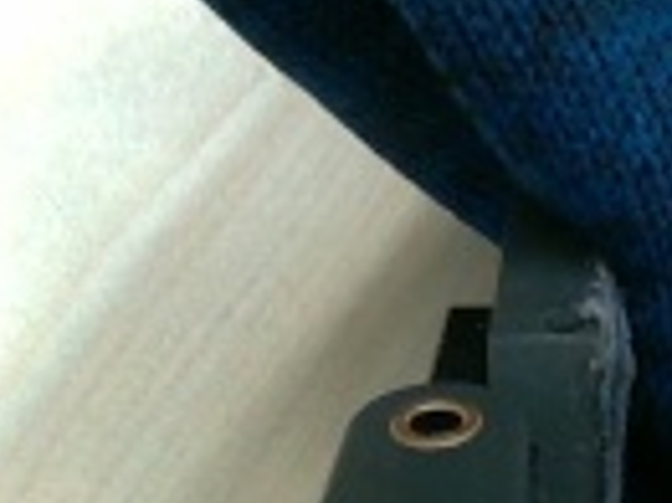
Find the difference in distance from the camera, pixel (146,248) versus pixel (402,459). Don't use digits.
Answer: Eleven centimetres.
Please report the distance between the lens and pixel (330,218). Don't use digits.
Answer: Nineteen centimetres.
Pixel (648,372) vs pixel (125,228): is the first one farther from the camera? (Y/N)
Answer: N.
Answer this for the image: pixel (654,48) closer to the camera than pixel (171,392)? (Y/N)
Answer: Y.
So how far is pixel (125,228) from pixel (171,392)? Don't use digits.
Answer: Three centimetres.
